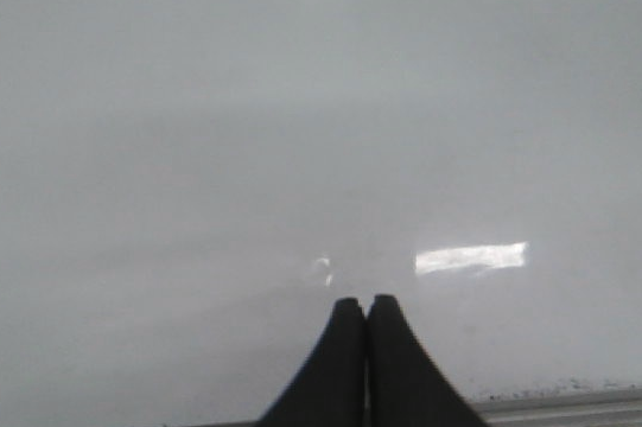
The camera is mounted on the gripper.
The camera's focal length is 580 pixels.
**Question:** From the fingertips, how far forward (along the gripper axis) is the whiteboard near (362, 109), in millimetres? Leave out the unit.
**Answer:** 50

**Question:** fingertips to the ledge near (623, 413), full move in tool frame pls
Answer in millimetres. Leave out the unit. Positive means left and up and forward.
**Answer:** (-66, -39, 22)

**Question:** How much do the fingers need to go left or right to get in line with the whiteboard near (362, 109), in millimetres? Leave out the unit. Count left as positive.
**Answer:** 1

**Question:** in my own camera frame should I move up or down so I'm pointing straight at the whiteboard near (362, 109)
**Answer:** up

